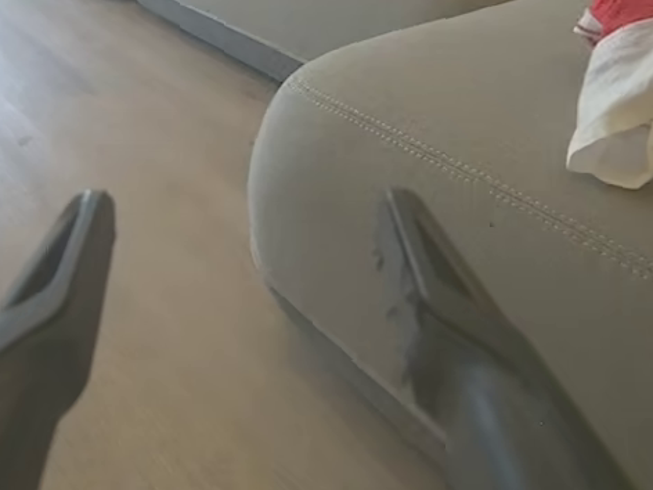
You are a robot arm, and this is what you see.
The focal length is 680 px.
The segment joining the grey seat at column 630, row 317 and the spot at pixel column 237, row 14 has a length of 106.4 cm.
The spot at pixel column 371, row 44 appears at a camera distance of 64.1 cm.
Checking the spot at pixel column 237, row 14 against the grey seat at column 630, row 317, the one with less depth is the grey seat at column 630, row 317.
